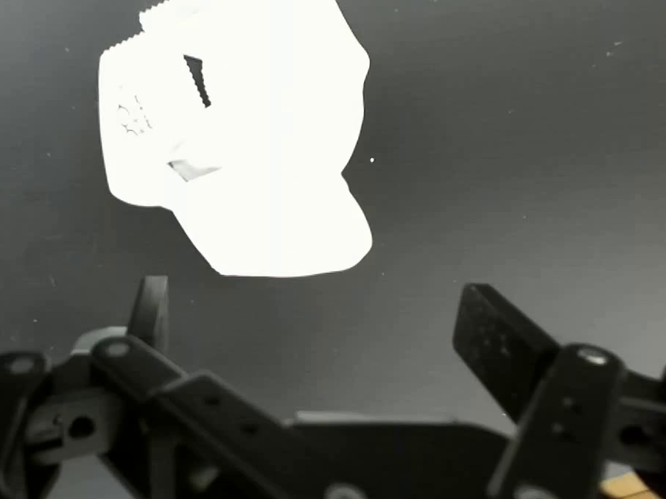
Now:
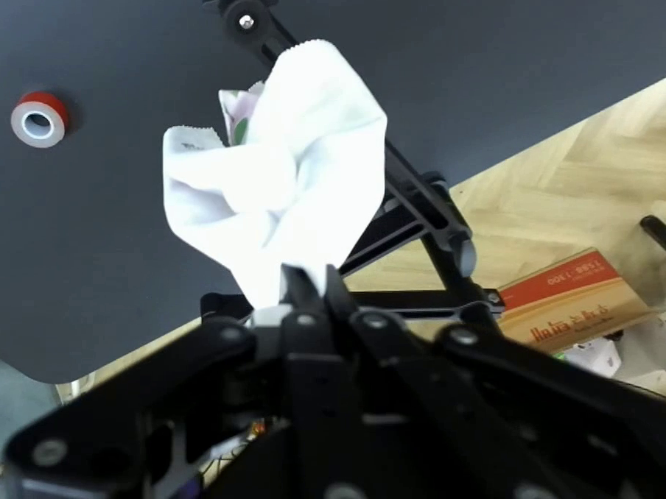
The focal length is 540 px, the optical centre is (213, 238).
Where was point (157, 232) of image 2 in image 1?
out of view
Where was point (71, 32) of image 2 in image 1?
out of view
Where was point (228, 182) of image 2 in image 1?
out of view
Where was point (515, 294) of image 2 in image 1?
out of view
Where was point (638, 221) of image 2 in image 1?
out of view
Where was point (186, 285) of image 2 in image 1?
out of view
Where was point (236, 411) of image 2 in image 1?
on the gripper
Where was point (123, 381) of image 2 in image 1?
on the gripper
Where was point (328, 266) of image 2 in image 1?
moved
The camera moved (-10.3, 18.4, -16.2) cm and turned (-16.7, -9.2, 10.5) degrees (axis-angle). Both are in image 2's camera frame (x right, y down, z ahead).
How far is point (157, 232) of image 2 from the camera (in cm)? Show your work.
Same point in image 1: out of view, so can't triangulate
Depth ~ 67.3 cm
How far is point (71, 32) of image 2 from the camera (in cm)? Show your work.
Same point in image 1: out of view, so can't triangulate
Depth ~ 51.1 cm
